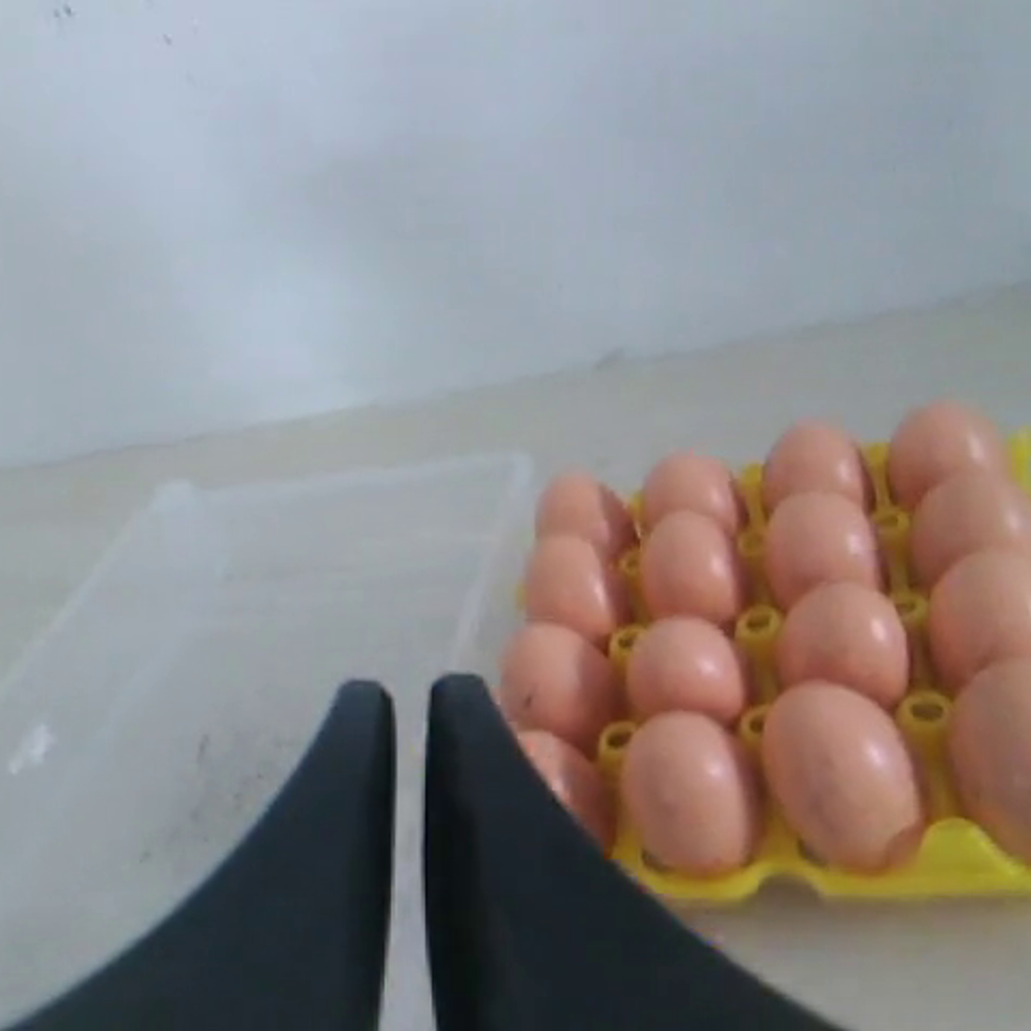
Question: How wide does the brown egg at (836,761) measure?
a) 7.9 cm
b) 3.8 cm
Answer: b

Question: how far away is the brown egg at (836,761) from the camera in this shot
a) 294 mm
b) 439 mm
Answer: a

